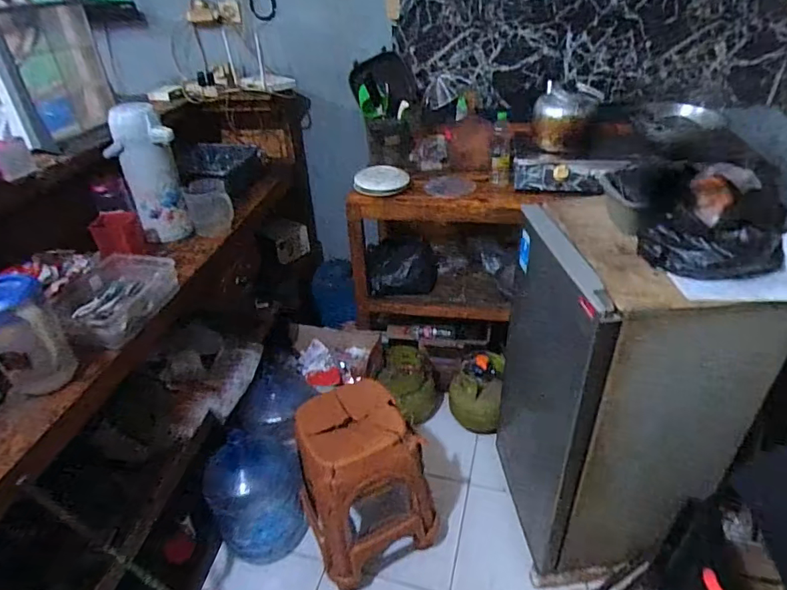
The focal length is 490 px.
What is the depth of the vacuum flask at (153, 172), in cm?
133.4
